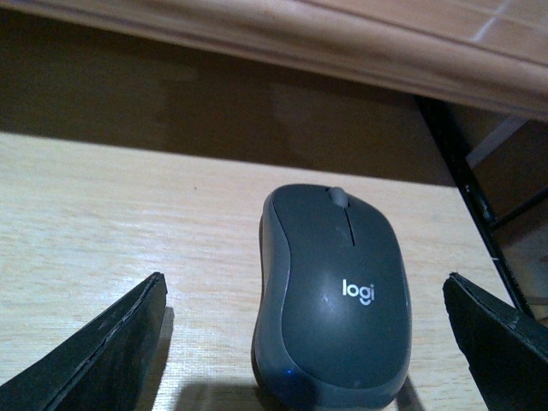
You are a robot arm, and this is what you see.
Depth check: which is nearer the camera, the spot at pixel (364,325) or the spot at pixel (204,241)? The spot at pixel (364,325)
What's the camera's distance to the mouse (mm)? Approximately 110 millimetres
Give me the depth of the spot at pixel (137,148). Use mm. Approximately 171 millimetres
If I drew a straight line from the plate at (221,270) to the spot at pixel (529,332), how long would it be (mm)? This photo doesn't show any plate.
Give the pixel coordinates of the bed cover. I can't find the bed cover in this picture.
